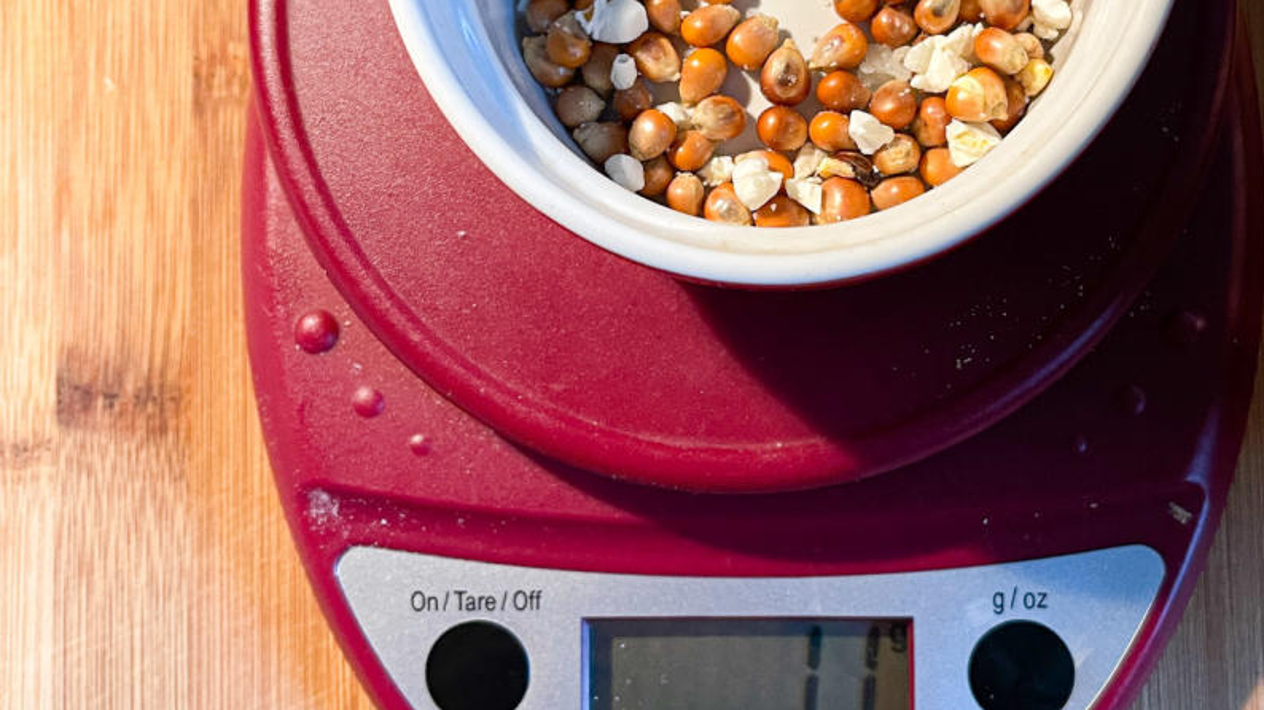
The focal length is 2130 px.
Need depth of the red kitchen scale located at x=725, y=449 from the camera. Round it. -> About 12 inches.
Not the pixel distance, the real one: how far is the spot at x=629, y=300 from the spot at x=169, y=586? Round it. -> About 4 inches.
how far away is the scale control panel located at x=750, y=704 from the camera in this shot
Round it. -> About 12 inches.
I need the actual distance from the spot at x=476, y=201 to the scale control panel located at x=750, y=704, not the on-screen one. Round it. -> About 3 inches.
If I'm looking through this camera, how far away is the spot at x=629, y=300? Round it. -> About 12 inches.
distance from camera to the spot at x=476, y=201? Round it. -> About 12 inches.
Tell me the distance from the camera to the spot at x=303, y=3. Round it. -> About 12 inches.
